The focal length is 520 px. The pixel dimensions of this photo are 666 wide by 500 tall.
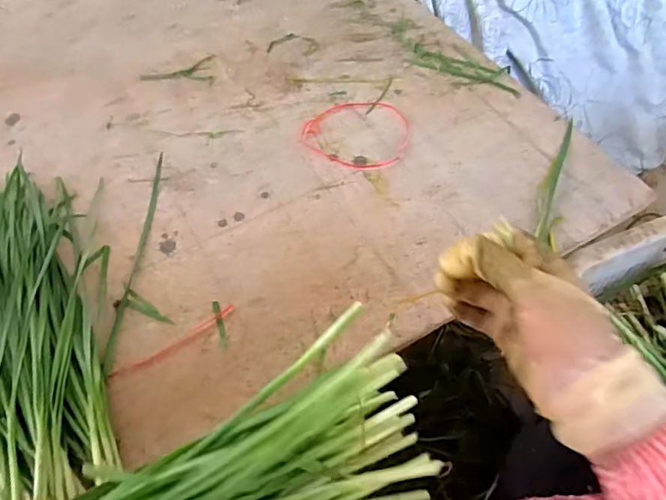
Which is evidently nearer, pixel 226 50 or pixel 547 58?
pixel 226 50

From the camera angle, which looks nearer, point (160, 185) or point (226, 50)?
point (160, 185)

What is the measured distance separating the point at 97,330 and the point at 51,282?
2.68 inches

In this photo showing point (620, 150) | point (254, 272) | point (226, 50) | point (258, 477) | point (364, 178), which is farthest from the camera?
point (620, 150)

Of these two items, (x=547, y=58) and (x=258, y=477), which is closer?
(x=258, y=477)

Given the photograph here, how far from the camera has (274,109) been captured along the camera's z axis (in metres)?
0.670

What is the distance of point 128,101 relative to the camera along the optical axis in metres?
0.684

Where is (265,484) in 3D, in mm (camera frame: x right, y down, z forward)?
(-38, 132, 290)

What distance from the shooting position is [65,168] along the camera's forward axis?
0.618 metres

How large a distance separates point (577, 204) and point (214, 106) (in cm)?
45.8

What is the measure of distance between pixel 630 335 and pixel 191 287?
1.566 feet

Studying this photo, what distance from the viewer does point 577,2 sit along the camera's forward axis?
90.9 cm

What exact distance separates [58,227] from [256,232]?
21.3 cm

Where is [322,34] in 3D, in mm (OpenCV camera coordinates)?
(-15, -309, 743)

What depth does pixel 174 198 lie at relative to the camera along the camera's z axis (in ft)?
1.941

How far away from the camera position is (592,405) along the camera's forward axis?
0.270 meters

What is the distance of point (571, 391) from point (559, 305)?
4.6cm

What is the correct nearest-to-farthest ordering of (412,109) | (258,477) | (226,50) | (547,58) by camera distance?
(258,477) < (412,109) < (226,50) < (547,58)

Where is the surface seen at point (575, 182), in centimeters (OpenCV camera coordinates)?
(26.8, -7.4, 57.0)

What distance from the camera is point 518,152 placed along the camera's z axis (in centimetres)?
60.4

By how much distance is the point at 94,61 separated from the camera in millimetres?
726

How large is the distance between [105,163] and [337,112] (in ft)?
0.959

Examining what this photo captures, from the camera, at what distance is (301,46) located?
73.3 centimetres
